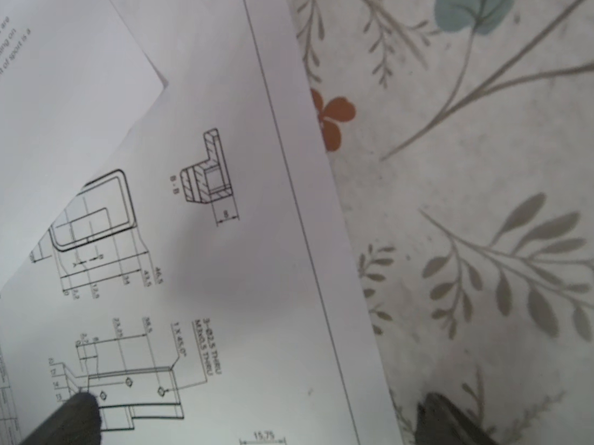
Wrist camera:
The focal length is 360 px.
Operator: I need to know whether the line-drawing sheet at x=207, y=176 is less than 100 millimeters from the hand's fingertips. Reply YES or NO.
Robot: YES
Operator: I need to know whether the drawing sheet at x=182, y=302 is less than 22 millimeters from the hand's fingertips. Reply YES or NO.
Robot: NO
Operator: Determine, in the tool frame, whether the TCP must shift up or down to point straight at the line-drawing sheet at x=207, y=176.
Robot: up
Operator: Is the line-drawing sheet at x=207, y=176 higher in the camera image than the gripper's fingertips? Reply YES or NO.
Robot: YES
